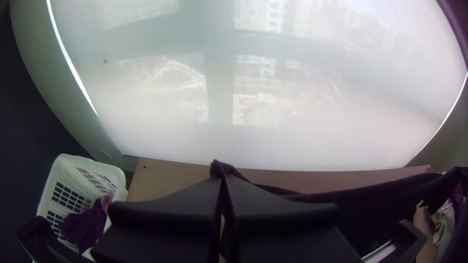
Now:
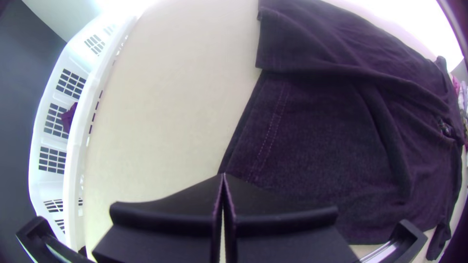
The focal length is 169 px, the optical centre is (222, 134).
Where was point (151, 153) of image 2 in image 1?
out of view
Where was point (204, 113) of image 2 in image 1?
out of view
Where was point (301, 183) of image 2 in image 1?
out of view
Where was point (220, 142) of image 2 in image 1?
out of view
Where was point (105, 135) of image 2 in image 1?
out of view
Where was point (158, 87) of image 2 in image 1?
out of view
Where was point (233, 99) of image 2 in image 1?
out of view
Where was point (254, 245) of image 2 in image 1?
on the gripper
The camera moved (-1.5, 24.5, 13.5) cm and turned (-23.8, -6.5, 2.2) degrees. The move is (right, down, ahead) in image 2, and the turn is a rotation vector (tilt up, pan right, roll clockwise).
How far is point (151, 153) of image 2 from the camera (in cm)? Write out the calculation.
Match in image 1: out of view, so can't triangulate
Depth by eye ≈ 16.8 cm
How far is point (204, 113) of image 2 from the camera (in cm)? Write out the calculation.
Match in image 1: out of view, so can't triangulate
Depth by eye ≈ 16.9 cm
